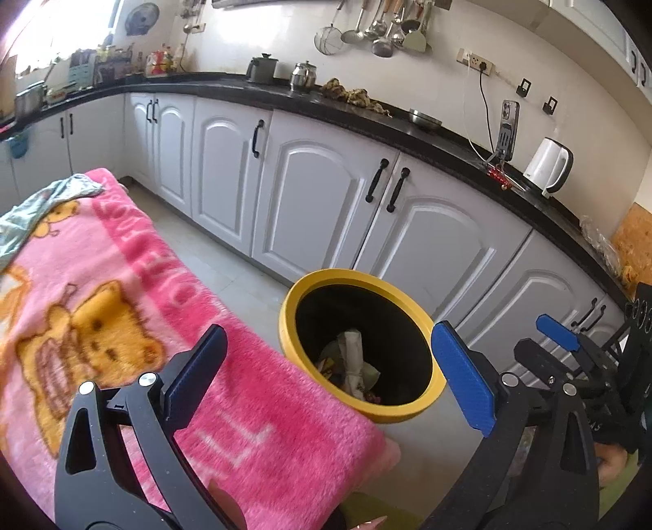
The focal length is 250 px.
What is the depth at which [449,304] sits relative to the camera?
2.283 feet

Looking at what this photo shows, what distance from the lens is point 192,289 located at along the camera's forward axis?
0.28m

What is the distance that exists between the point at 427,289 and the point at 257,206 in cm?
63.2

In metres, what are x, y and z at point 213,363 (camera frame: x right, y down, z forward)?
(-0.047, 0.043, 0.091)

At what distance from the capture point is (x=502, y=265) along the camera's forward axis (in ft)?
1.83

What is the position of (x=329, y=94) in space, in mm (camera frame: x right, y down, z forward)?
(12, -696, 899)

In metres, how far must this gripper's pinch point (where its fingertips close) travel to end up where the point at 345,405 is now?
0.15

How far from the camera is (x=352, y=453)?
0.18 metres

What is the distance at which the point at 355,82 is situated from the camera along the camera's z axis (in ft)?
3.16

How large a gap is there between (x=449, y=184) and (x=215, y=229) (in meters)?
0.95

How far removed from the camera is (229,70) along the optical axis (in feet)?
3.85

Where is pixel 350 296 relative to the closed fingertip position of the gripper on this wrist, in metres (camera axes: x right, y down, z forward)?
(0.045, 0.033, 0.331)

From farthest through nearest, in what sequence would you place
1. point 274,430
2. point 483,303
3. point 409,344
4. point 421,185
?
point 483,303
point 421,185
point 409,344
point 274,430

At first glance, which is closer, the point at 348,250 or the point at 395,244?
the point at 395,244

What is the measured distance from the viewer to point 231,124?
730mm

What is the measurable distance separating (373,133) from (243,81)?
874 mm

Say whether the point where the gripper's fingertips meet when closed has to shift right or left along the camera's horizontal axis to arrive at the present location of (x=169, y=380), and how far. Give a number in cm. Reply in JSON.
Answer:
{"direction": "left", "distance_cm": 5.2}

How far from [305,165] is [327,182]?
0.278 feet

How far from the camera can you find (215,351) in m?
0.09

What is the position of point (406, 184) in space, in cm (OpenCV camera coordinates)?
(20.3, -18.9, 59.0)

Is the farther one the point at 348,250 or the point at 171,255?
the point at 348,250

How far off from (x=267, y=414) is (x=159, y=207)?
1474 millimetres

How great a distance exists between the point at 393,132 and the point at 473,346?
0.72m

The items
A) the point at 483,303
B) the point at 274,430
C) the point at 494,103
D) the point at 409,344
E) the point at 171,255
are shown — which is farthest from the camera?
the point at 494,103

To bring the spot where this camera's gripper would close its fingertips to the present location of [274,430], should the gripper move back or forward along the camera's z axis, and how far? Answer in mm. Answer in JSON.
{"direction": "forward", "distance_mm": 53}

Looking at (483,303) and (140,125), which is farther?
(140,125)

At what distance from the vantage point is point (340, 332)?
18.63 inches
